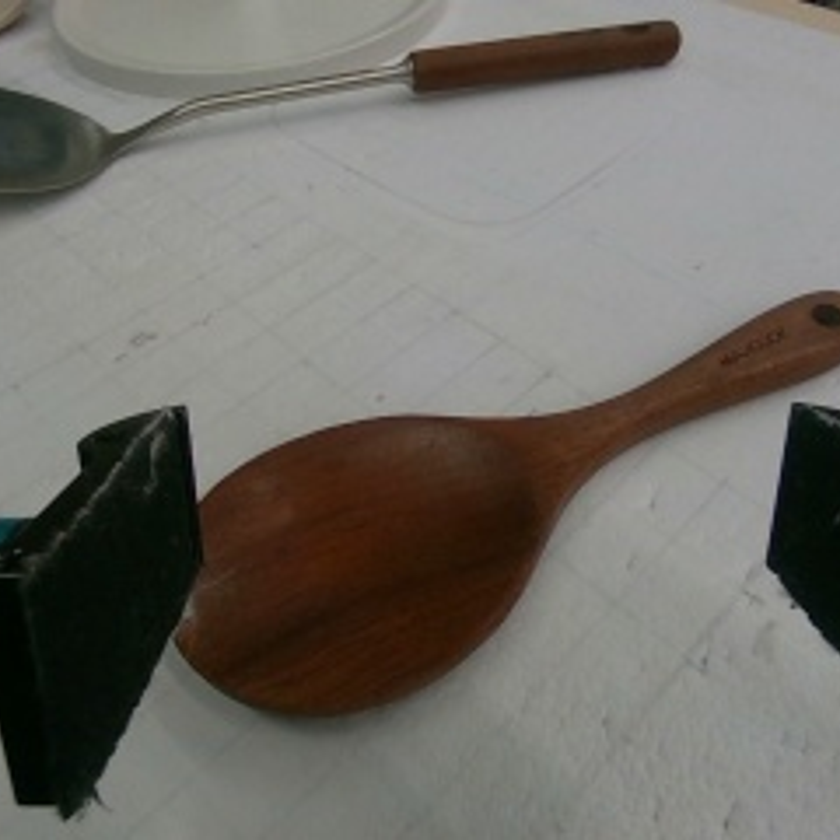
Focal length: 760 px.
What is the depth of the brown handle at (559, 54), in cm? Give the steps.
Actual size ≈ 11.9 cm
Edge pixels: (415, 73), (679, 40)
Size in the image = √((679 - 415)² + (73 - 40)²) = 266 px
Depth = focal length · actual size / size in the image = 760 · 11.9 / 266 = 34.0 cm
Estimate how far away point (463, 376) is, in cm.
23.0
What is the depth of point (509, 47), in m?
0.329
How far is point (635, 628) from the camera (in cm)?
17.7
